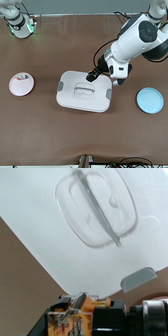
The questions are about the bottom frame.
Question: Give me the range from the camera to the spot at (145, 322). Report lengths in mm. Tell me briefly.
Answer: In this image, the depth of the spot at (145, 322) is roughly 133 mm.

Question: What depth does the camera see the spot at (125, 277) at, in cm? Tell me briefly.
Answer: The estimated depth of the spot at (125, 277) from the camera is 41.9 cm.

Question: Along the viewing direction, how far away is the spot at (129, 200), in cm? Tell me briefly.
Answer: The spot at (129, 200) has a depth from the camera of 34.3 cm.

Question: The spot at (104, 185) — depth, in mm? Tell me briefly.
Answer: The distance between the lens and the spot at (104, 185) is 328 mm.

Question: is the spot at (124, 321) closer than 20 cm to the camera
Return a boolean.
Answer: True

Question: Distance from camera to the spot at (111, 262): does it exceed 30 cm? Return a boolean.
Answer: True

